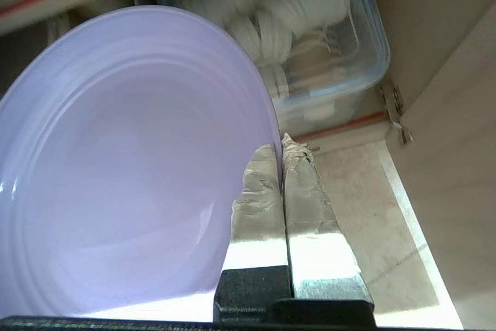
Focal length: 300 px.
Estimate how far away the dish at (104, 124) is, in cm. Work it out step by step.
Actual size ≈ 16.2 cm
Opposite edges: (87, 21), (135, 304)
Size in the image = √((135 - 87)² + (304 - 21)²) = 287 px
Depth = focal length × actual size / size in the image = 300 × 16.2 / 287 = 16.9 cm
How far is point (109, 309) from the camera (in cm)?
16.0
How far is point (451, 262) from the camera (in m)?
0.468
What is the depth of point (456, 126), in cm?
31.4
